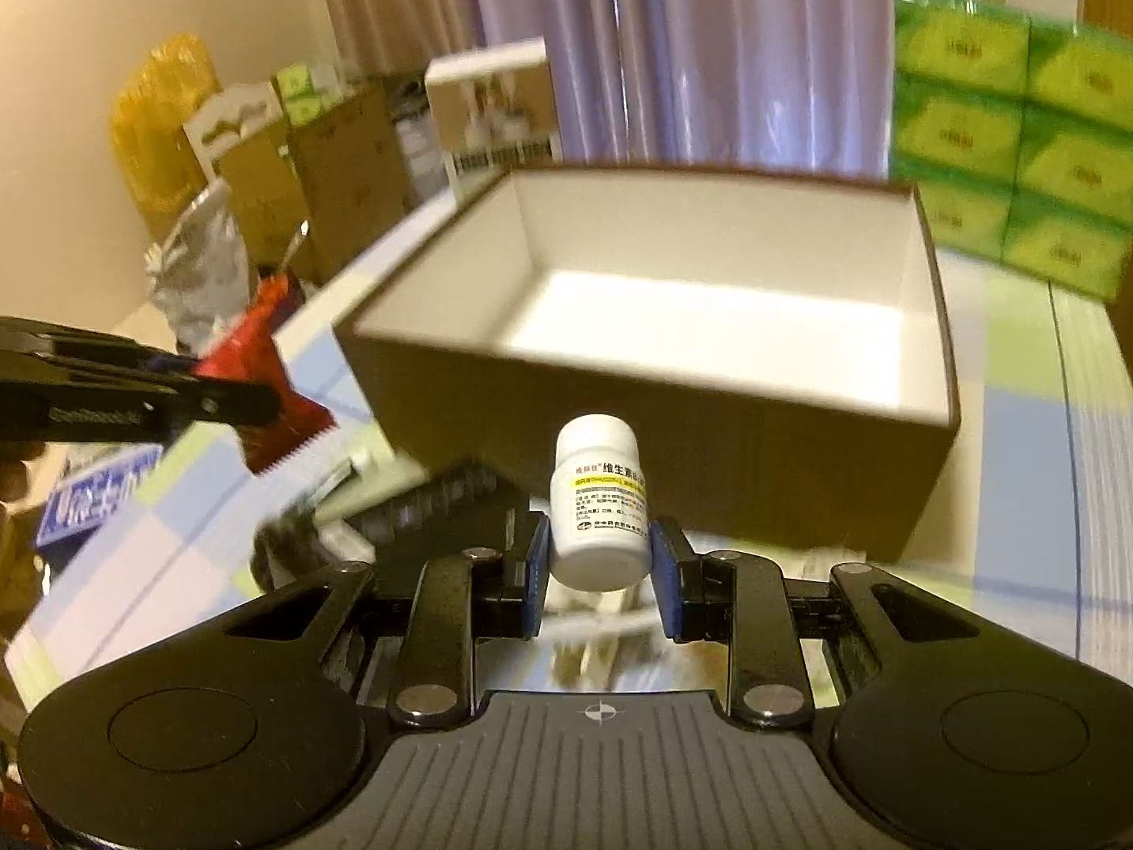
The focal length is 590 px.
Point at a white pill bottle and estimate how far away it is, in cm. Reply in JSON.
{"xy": [602, 501], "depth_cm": 13.1}
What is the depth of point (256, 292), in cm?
113.6
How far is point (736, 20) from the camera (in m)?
1.23
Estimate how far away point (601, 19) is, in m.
1.28
